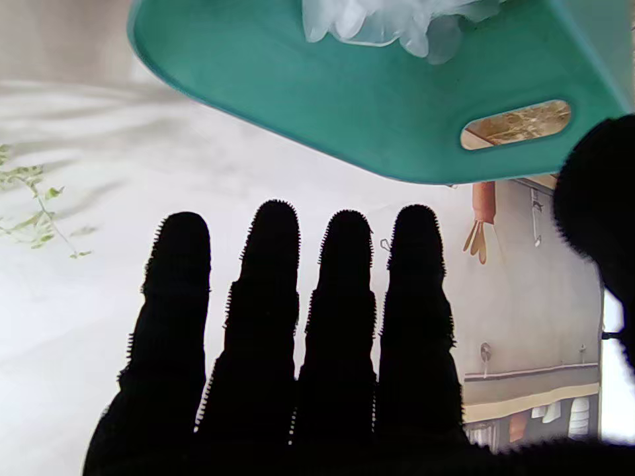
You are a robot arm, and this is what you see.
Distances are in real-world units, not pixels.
point column 456, row 216 to point column 20, row 320 dist - 0.614 metres
depth reading for point column 20, row 211 - 0.319 metres
point column 506, row 285 compared to point column 8, row 43, nearer - point column 8, row 43
